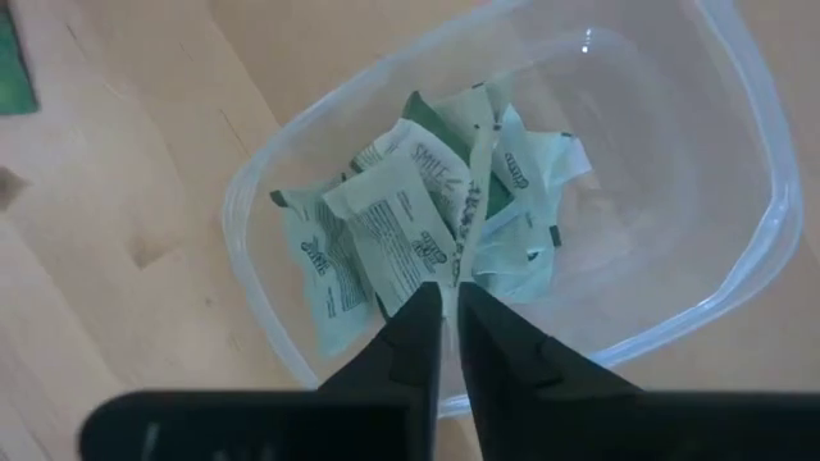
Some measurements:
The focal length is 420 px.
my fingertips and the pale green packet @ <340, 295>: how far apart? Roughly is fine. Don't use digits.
Five centimetres
